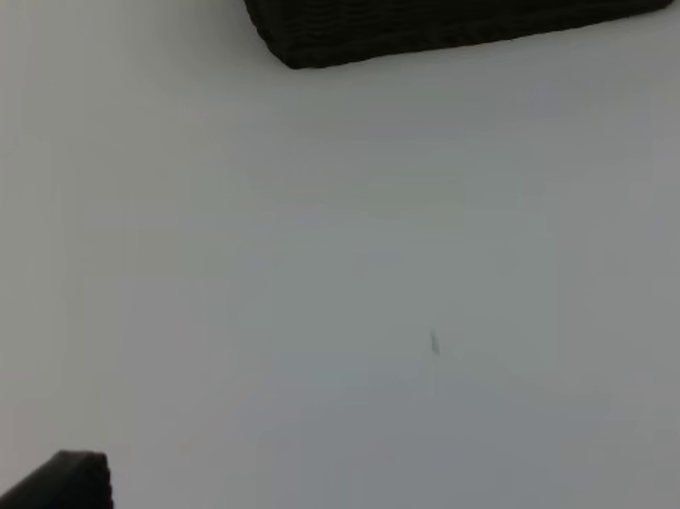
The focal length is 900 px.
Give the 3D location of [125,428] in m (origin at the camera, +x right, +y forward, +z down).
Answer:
(-0.092, 0.393, 0.075)

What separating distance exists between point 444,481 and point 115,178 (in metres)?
0.23

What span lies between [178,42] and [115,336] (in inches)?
7.84

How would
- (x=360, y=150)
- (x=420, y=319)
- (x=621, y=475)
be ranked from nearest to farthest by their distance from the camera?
(x=621, y=475)
(x=420, y=319)
(x=360, y=150)

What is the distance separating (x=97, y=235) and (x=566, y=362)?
9.29 inches

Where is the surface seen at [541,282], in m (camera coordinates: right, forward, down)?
(0.094, 0.420, 0.013)

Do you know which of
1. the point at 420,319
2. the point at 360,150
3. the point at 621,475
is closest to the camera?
the point at 621,475

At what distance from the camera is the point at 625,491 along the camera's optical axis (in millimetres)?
360

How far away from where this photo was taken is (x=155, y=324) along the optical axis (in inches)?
16.64

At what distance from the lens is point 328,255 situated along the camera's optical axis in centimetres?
43.7

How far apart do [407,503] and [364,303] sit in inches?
3.83

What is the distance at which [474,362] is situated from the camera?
39.9 cm

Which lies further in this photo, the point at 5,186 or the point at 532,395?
the point at 5,186

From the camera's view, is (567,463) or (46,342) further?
(46,342)

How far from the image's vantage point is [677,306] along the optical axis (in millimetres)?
408

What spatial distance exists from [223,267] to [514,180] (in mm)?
153

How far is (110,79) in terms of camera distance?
52.2 centimetres

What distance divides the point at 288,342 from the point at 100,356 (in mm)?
85

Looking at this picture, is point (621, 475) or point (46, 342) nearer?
point (621, 475)

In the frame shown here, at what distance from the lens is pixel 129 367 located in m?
0.41

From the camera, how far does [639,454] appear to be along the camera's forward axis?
36.9 centimetres

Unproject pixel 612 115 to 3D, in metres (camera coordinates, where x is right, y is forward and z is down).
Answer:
(0.145, 0.477, -0.074)

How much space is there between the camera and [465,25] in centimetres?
50.1
